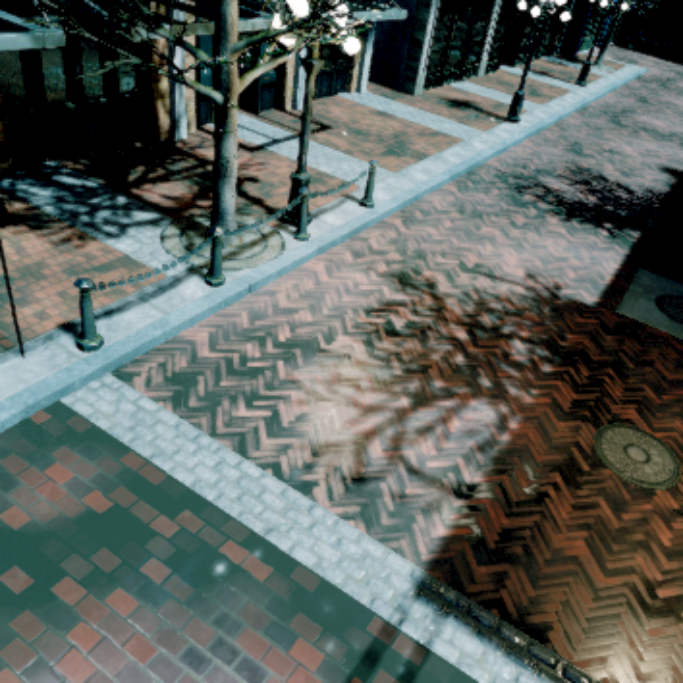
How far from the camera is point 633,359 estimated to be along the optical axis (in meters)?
8.80

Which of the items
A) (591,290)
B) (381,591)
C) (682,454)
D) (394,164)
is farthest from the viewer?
(394,164)

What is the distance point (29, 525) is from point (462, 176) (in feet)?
37.4

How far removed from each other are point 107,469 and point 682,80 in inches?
1335

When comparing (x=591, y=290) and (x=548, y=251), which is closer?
(x=591, y=290)

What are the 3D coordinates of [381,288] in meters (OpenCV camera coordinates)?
(0.63, -0.82, 9.46)

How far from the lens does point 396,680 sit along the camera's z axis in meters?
4.76

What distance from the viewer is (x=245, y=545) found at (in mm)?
5566

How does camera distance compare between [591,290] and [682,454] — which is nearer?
[682,454]

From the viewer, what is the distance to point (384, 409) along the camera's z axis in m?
7.24

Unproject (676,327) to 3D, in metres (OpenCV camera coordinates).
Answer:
(5.49, -0.24, 9.73)

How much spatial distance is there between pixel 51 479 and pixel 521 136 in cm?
1508

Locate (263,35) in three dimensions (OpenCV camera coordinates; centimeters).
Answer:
(-89, -358, 729)

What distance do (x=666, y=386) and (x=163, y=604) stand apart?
6.99 meters

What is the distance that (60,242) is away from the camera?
9062mm

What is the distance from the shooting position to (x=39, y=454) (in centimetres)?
611

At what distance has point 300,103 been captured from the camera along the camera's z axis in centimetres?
1567

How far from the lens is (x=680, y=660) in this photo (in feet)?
16.8

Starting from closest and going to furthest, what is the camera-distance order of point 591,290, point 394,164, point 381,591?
point 381,591 → point 591,290 → point 394,164

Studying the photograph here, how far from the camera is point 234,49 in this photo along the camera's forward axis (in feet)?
25.4

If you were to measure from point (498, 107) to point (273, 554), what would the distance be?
57.2ft

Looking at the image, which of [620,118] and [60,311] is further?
[620,118]

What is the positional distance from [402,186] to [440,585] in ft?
29.2
